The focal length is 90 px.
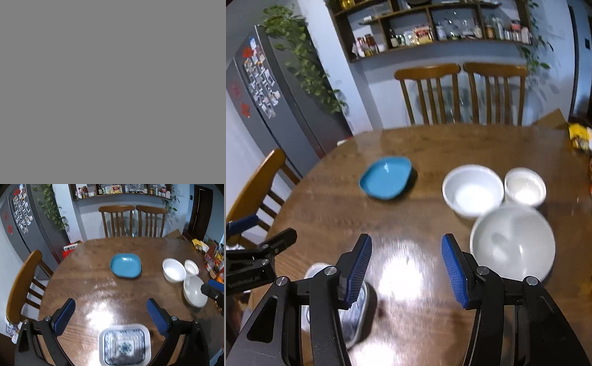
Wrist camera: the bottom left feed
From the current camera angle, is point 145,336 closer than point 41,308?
Yes

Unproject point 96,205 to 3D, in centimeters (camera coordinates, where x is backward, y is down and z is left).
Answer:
(-98.9, -96.9, 22.5)

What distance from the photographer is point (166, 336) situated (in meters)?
0.055

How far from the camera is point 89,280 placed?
372 millimetres

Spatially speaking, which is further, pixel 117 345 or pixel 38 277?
pixel 38 277

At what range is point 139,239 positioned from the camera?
0.538 m

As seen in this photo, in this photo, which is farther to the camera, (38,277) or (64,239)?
(38,277)

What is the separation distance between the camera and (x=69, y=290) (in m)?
0.351

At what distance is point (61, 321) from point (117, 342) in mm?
218

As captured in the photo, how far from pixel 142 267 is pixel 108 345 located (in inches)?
13.29

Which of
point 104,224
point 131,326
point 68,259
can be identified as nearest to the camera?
point 131,326

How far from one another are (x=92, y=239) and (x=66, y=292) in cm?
40.1

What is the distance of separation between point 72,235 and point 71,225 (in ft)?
0.574

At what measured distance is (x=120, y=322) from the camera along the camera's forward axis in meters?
0.258

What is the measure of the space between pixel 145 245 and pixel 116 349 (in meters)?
0.521

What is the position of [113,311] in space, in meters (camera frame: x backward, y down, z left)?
(-0.284, 0.122, -0.004)

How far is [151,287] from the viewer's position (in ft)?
1.064

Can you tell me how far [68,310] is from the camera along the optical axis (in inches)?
3.48

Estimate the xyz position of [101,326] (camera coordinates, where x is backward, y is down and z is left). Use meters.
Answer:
(-0.255, 0.164, 0.034)

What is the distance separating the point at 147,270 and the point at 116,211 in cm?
92.4

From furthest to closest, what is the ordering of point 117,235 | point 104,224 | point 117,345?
point 117,235
point 104,224
point 117,345

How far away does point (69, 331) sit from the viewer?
243 mm

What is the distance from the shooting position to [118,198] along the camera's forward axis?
89.3 cm
